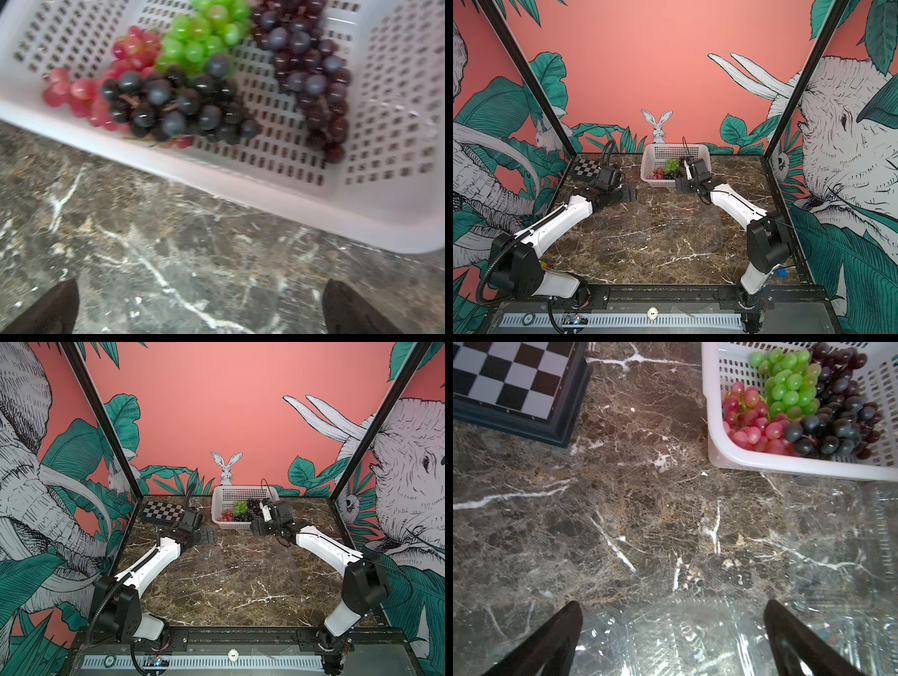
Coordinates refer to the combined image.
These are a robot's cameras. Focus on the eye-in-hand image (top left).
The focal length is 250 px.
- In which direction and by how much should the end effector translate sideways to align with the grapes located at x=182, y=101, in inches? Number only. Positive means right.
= -0.5
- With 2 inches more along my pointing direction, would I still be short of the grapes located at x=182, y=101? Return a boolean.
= True
